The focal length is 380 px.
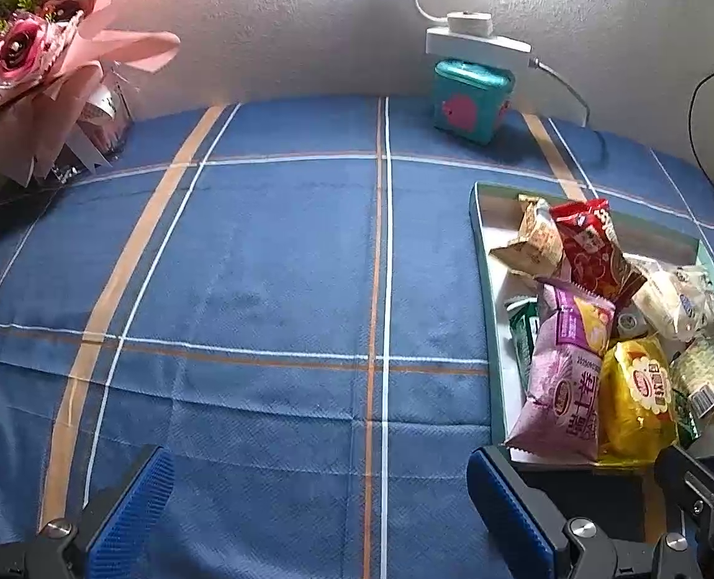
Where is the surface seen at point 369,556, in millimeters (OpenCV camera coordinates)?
(10, 146, 173)

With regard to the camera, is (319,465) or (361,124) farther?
(361,124)

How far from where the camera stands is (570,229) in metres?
0.234

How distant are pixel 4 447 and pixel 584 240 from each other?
47.7 centimetres

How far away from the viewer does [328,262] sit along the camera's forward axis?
29.7 centimetres

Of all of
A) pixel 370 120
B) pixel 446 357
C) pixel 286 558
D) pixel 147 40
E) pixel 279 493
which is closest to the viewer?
pixel 286 558

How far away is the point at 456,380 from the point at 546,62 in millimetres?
454

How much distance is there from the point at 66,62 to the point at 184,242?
0.238 metres

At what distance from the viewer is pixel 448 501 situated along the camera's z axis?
0.630ft

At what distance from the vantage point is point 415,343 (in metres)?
0.255

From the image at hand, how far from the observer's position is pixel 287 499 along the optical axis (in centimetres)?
19.3

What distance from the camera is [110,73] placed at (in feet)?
1.088

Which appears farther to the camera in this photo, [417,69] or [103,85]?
[417,69]

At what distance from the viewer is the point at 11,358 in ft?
0.794

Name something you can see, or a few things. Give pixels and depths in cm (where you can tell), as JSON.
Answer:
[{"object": "tray", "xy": [490, 313], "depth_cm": 24.7}, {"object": "pink bouquet", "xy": [34, 66]}, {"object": "purple pack", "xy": [567, 377], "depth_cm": 17.3}]

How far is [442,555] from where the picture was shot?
17.2 centimetres

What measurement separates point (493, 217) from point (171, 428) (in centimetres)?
30.9

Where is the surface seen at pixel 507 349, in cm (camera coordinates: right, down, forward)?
(10.6, 3.9, 25.0)
